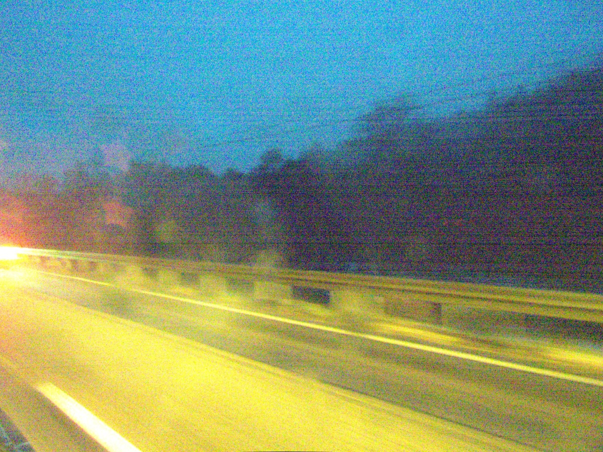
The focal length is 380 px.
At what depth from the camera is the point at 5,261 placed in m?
11.7

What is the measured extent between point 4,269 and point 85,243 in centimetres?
4492

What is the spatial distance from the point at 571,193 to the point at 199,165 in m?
54.9

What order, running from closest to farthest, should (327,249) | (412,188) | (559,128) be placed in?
(559,128)
(412,188)
(327,249)

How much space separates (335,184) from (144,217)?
74.0ft

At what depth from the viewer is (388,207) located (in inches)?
1218

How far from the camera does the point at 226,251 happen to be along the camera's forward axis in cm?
4810

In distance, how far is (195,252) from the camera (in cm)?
4368

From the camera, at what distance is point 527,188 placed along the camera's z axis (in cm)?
2443

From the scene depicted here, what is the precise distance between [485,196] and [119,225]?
39.7 metres

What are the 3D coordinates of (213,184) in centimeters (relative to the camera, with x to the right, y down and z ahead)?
(-1458, -664, 6156)

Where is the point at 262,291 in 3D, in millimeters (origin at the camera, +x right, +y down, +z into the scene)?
(-2767, 4551, 26760)

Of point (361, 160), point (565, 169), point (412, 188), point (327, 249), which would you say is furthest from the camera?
point (327, 249)

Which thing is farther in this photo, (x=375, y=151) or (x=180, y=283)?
(x=180, y=283)

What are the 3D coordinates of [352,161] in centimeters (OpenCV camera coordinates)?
(431, -534, 3197)

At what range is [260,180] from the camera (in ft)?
198

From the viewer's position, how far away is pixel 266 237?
201 feet

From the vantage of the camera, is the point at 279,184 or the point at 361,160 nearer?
the point at 361,160

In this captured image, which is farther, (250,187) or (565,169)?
(250,187)

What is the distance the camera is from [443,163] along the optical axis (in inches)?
1392

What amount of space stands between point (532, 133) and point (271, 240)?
37.6 m

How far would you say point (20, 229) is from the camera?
72937mm

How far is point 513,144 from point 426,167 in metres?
5.58
